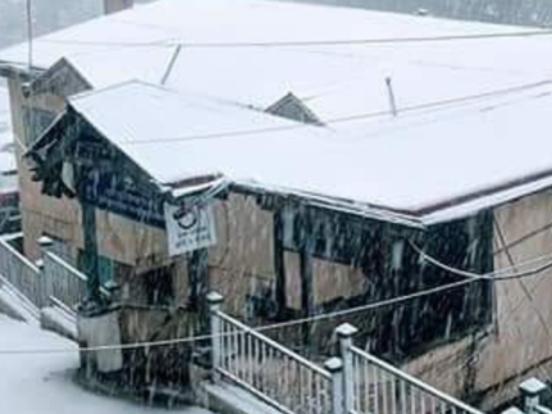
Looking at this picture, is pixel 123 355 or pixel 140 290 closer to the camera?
pixel 123 355

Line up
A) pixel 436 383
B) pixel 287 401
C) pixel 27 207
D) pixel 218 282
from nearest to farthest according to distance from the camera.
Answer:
pixel 287 401 < pixel 436 383 < pixel 218 282 < pixel 27 207

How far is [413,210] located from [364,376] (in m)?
2.15

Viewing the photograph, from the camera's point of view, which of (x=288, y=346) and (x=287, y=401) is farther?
(x=288, y=346)

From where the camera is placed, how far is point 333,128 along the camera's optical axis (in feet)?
49.3

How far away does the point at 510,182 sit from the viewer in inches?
540

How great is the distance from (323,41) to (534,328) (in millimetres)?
6514

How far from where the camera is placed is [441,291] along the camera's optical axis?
14268mm

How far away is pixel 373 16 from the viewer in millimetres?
21709

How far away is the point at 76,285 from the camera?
15.0m

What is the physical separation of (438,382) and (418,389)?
12.3 feet

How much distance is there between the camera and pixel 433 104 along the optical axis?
1585cm

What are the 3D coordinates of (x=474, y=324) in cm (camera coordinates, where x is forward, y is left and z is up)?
(1422, -248, -147)

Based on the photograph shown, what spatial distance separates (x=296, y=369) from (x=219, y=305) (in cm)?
121

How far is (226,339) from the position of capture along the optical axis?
12.1 meters

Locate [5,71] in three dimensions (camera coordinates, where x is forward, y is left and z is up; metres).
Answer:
(21.82, 5.15, 2.58)

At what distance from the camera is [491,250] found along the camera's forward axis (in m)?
14.1

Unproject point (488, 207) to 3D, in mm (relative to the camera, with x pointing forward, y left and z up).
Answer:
(13224, -2461, -1)

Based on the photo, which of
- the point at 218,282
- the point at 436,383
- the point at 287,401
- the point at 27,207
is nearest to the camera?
the point at 287,401

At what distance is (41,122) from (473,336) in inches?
412

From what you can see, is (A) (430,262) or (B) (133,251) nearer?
(A) (430,262)

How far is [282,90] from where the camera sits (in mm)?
17159

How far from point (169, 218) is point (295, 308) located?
413cm
